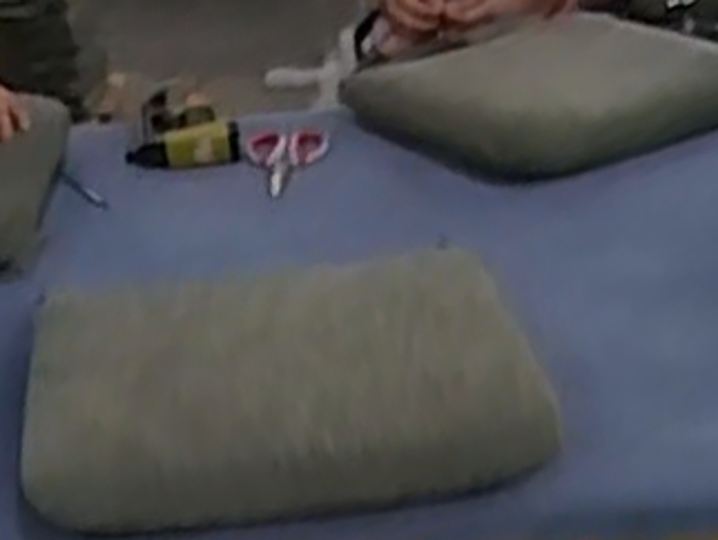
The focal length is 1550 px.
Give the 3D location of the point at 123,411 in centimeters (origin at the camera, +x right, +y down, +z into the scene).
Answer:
(-19.3, 11.6, 125.7)

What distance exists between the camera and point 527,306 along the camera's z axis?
1.517 meters

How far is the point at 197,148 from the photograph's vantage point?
1926 mm

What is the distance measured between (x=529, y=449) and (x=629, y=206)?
22.67 inches

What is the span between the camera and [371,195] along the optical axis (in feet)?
6.063

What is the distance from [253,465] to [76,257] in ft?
1.906

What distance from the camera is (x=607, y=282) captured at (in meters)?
1.578

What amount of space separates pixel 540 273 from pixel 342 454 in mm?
447

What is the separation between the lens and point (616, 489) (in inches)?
49.09

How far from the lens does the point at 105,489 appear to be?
3.995 ft

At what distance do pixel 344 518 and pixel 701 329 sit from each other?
409mm

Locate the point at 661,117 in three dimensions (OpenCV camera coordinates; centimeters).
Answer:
(36.6, -18.4, 191.6)

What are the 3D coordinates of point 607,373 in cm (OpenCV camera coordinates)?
(22.2, 9.3, 139.1)

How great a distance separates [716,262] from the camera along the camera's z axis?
1604 millimetres

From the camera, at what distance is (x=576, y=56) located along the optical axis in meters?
2.054

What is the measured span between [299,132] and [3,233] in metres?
0.423

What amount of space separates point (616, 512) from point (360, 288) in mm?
342

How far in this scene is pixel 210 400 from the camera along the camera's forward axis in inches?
50.25
